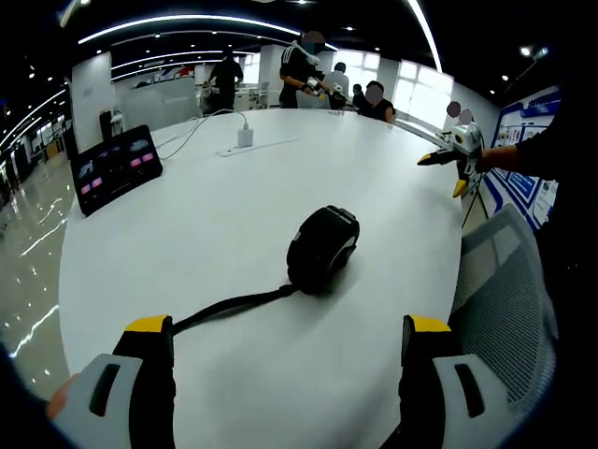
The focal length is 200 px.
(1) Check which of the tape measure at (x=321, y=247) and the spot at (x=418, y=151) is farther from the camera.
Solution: The spot at (x=418, y=151)
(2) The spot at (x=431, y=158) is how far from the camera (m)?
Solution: 0.41 m
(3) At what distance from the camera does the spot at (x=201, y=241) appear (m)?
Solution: 0.26 m
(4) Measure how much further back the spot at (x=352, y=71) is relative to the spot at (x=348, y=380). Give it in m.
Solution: 4.11 m
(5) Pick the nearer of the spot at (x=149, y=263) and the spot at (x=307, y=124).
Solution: The spot at (x=149, y=263)
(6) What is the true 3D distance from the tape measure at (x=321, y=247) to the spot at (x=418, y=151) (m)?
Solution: 1.15 m
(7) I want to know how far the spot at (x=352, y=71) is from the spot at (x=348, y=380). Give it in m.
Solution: 6.47 m
